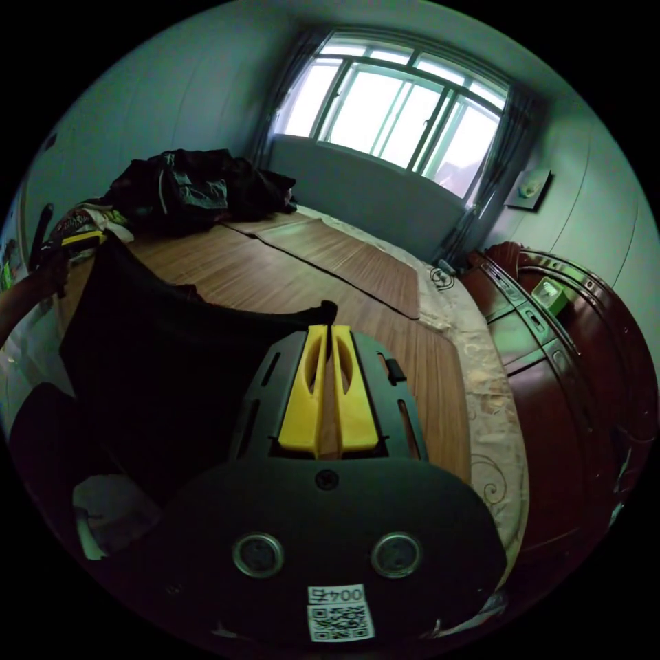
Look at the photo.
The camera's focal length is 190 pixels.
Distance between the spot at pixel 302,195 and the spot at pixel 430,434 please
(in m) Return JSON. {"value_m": 2.2}
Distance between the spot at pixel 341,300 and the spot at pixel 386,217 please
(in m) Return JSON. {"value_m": 1.6}
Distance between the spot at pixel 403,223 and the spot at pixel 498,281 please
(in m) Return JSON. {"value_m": 1.1}
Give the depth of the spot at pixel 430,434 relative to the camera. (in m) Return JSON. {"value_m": 0.3}
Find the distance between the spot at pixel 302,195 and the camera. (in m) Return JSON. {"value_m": 1.7}
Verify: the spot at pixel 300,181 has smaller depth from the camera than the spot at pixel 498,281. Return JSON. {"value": false}
